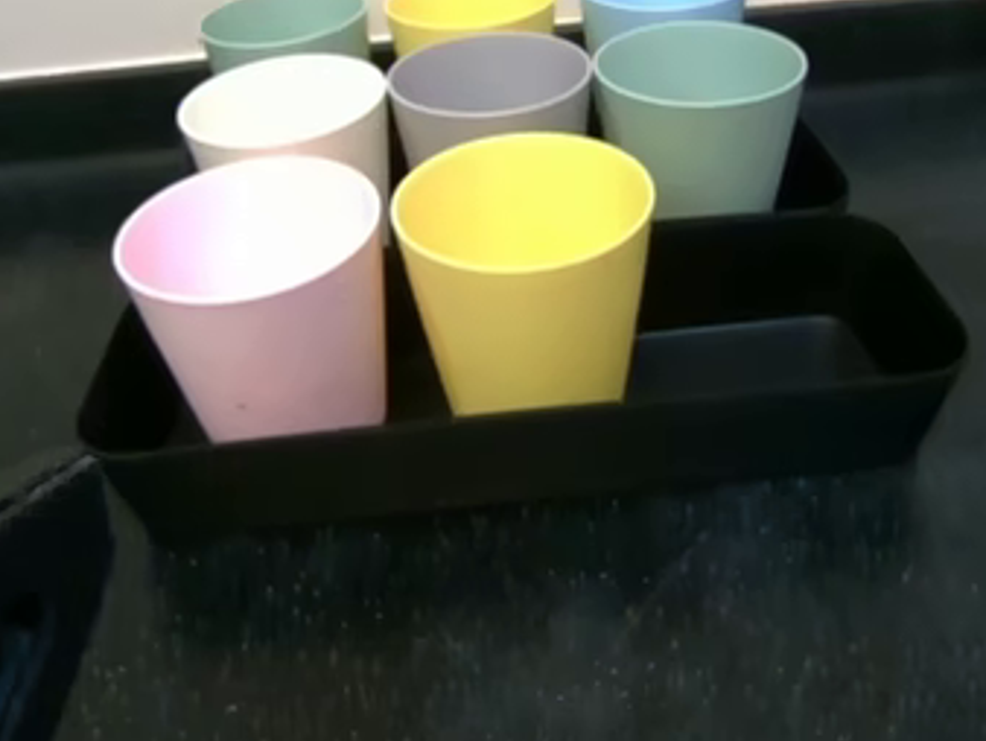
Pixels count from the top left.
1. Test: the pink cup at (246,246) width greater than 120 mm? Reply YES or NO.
NO
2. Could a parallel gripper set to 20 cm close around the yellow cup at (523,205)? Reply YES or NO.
YES
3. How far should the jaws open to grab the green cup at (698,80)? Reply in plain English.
A gripper closing on the green cup at (698,80) needs an opening of about 6.7 cm.
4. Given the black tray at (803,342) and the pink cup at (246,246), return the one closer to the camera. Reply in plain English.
When the black tray at (803,342) and the pink cup at (246,246) are compared by distance to the camera, the closer is the pink cup.
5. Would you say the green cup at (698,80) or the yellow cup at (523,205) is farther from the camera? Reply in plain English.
Of the green cup at (698,80) and the yellow cup at (523,205), the one farther from the camera is the green cup.
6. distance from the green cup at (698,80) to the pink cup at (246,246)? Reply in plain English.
distance from the green cup at (698,80) to the pink cup at (246,246) is roughly 19.4 cm
